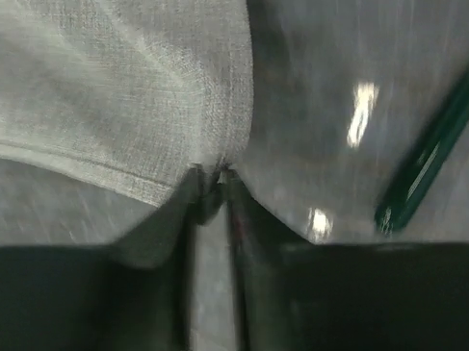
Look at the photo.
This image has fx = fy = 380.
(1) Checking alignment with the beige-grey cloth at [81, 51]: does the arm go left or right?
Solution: left
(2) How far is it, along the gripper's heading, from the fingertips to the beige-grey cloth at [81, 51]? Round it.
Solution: 3 in
